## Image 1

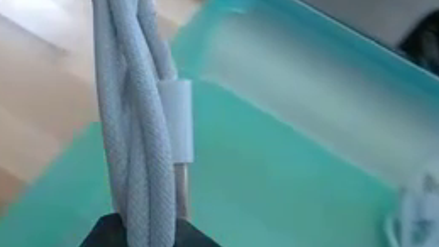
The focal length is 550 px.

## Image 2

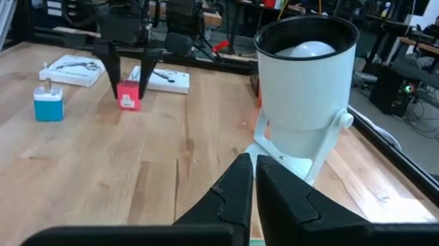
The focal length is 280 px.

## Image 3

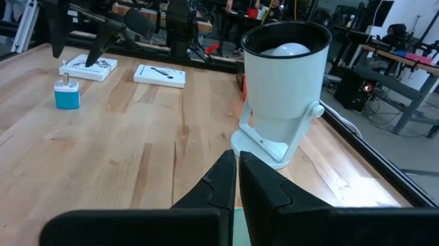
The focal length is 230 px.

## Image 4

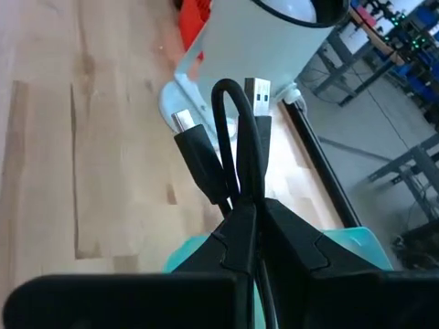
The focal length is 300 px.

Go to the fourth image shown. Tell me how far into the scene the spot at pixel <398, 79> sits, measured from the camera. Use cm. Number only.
436.1
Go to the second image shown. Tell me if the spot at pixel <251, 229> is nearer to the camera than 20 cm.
no
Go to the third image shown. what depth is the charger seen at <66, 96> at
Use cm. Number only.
36.8
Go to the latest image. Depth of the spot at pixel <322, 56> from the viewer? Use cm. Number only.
354.9
